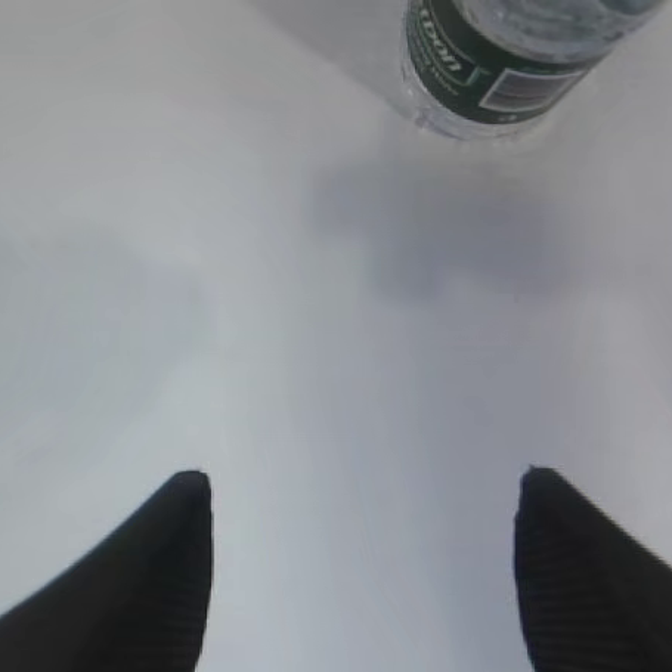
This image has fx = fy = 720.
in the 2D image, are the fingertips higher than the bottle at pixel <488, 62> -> no
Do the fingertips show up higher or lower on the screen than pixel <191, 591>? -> higher
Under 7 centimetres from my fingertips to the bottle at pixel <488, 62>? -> no
